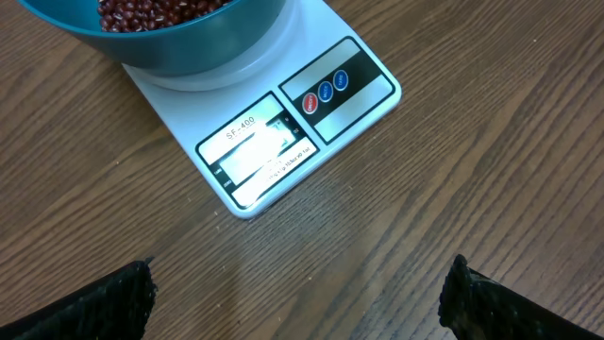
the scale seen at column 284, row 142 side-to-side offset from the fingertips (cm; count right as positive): -1.2
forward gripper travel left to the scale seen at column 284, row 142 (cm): 12.9
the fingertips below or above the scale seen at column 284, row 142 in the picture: below
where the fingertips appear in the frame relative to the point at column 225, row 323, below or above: above
